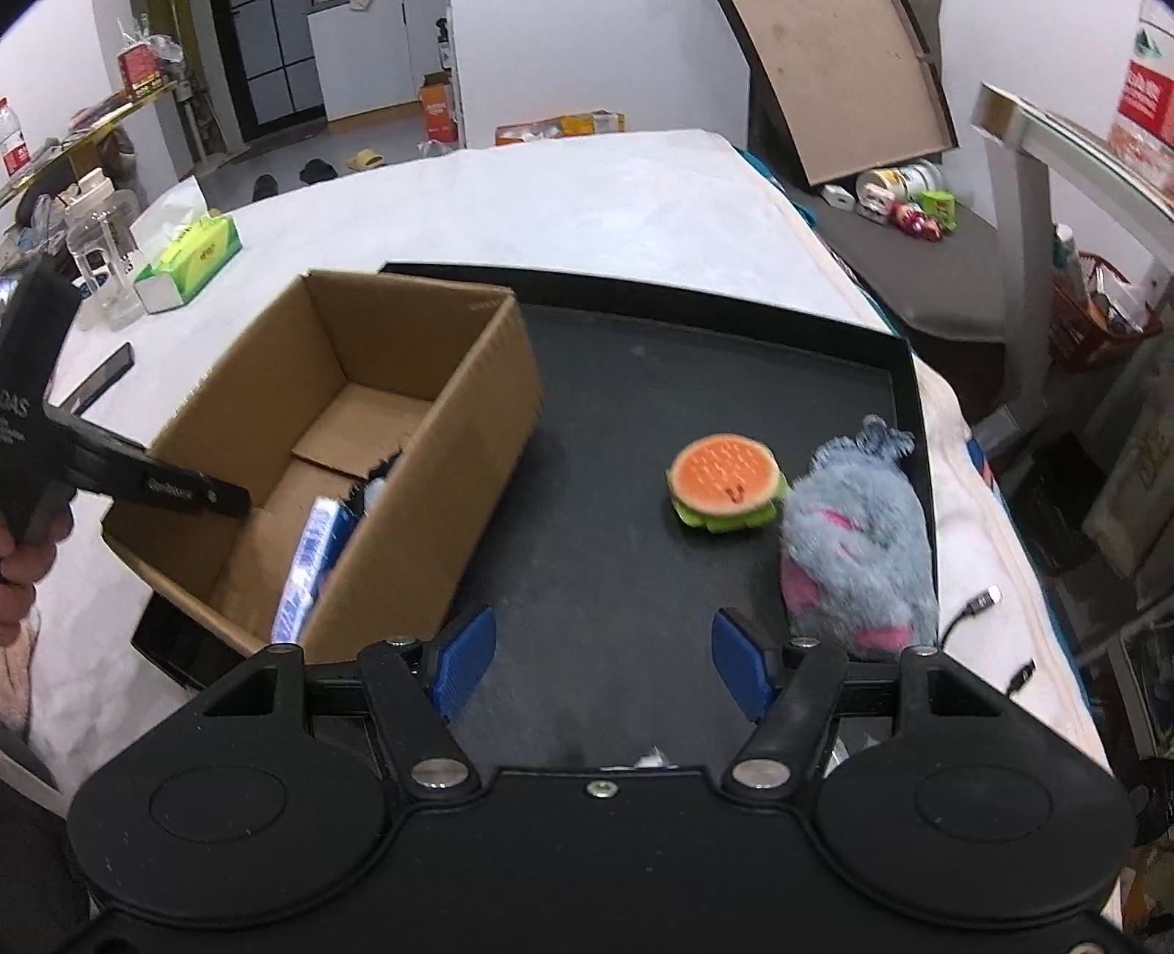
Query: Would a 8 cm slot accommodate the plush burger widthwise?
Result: yes
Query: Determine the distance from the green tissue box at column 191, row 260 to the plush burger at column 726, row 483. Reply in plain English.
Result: 65.5 cm
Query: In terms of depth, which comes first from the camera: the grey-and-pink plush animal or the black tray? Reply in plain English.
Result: The grey-and-pink plush animal is nearer.
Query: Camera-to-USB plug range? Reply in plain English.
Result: Estimated at 25.7 cm.
